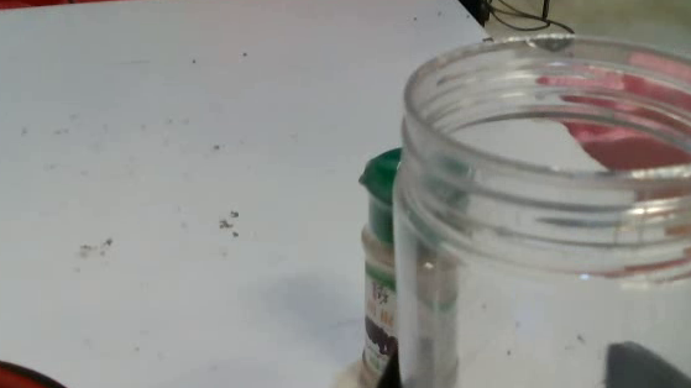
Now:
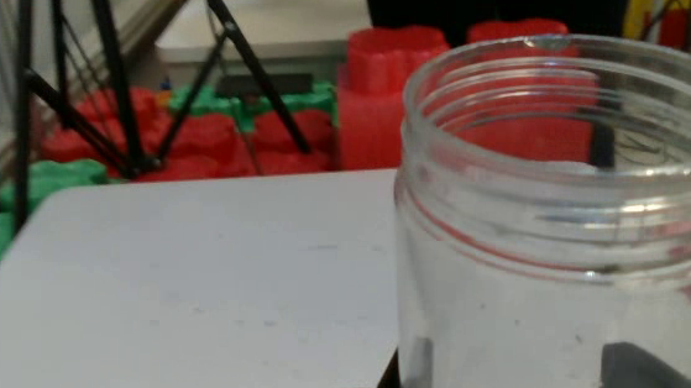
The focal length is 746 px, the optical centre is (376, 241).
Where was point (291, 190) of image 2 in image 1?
[103, 15]
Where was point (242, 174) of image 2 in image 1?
hidden
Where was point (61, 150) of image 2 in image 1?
out of view
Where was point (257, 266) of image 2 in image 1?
[54, 82]
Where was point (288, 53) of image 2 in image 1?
out of view
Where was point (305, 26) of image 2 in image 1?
out of view
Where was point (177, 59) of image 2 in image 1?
out of view
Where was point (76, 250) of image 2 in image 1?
out of view
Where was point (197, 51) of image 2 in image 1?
out of view
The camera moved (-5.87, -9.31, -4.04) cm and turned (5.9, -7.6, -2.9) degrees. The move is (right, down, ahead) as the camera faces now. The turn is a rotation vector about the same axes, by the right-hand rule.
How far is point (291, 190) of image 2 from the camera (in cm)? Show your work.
In image 1: (103, 15)
Lens distortion: small
Without the rotation = (103, 15) rotated by (-5.9, 7.6, 2.9) degrees = (225, 93)
Shift in y = 93 - 190 = -97 px
Pixels from centre = 93 - 241 = -148 px
Depth = (focal length * move down - pixels from centre * move ahead) / shift = (746 * (-9.31) - (-148) * (-4.04)) / (-97) = (-6945.26 - 597.92) / (-97) = -7543.18 / (-97) = 77.8 cm
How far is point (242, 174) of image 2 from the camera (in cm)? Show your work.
In image 1: hidden, so can't triangulate
Estimated depth ≈ 103.0 cm
